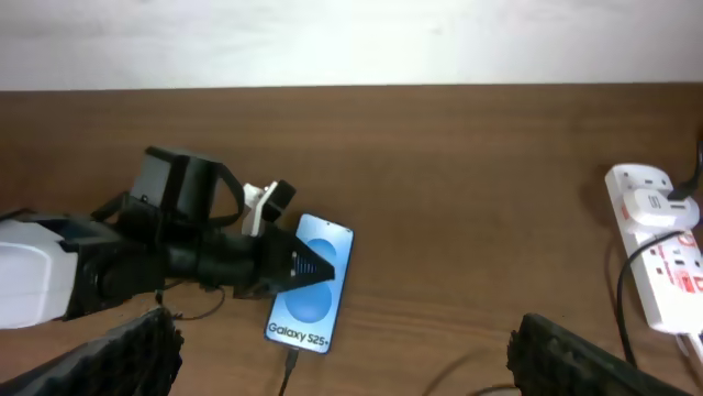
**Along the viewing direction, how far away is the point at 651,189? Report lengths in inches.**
Maybe 15.8in.

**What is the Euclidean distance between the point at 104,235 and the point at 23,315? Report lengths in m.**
My estimate is 0.065m.

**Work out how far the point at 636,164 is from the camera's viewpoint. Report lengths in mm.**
461mm or so.

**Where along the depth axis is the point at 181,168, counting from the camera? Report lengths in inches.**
It's roughly 11.3in from the lens.

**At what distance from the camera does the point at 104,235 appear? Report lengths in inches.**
Roughly 10.1in.

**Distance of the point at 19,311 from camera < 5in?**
nope

